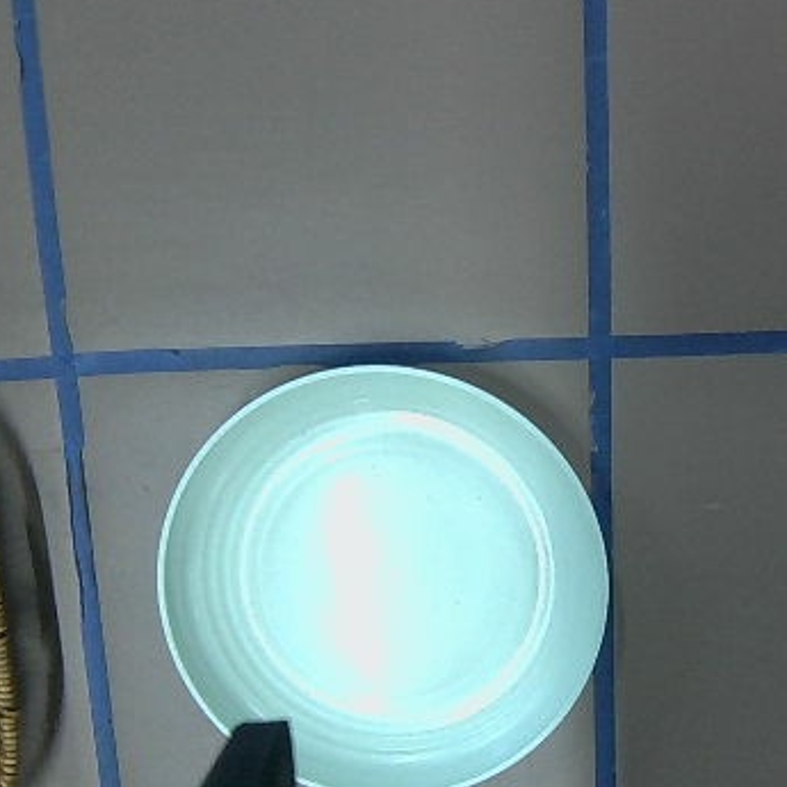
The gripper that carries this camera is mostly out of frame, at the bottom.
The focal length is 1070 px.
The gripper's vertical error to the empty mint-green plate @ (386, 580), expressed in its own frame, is 3 inches down.
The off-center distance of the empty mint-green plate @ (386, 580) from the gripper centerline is 3 inches to the left.
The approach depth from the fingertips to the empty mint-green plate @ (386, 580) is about 13 inches.
